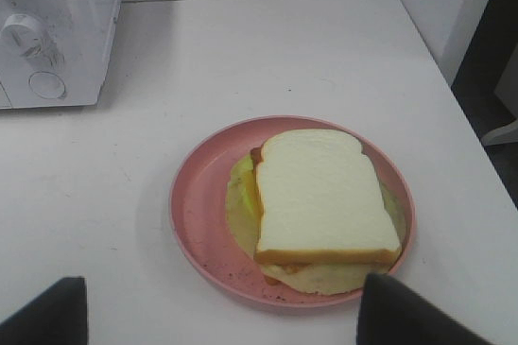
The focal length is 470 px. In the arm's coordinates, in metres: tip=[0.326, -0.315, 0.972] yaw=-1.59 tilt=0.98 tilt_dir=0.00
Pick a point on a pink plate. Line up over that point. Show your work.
Pink plate: pixel (199, 215)
Spot straight below the gripper: below the image
Offset right in the image ≈ -0.020 m
Offset up in the image ≈ 0.182 m
Image right, in the arm's axes = (cos(yaw), sin(yaw)) = (cos(-1.59), sin(-1.59)) = (-0.019, -1.000)
Image up, in the arm's axes = (-sin(yaw), cos(yaw)) = (1.000, -0.019)
Move = offset right · image right + offset up · image up = -0.020 · (-0.019, -1.000) + 0.182 · (1.000, -0.019) = (0.182, 0.017) m
New position = tip + move = (0.326, -0.315) + (0.182, 0.017) = (0.508, -0.298) m
Distance to move = √(0.182² + 0.017²) = 0.183 m
Already lined up (within 0.02 m)? 0.183 ≥ 0.02, so no
